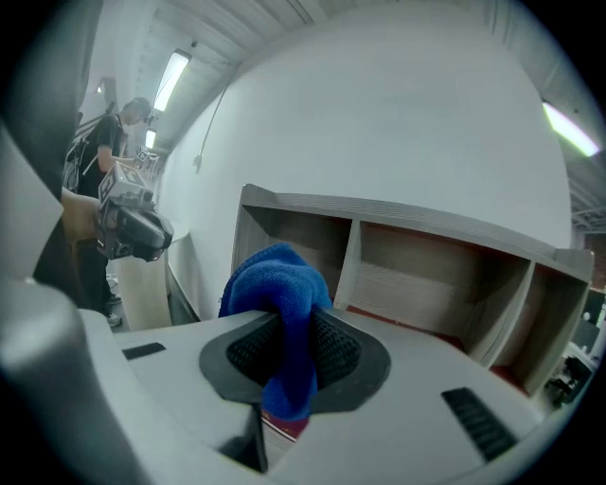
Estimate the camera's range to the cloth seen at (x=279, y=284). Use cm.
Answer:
9.8 cm.
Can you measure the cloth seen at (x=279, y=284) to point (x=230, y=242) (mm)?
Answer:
651 mm.
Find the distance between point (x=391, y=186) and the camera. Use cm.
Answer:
30.0 cm.
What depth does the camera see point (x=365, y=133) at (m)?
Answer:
0.328 m.
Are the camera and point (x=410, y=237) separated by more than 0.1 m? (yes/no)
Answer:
Yes.
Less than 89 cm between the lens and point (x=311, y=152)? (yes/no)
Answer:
Yes.
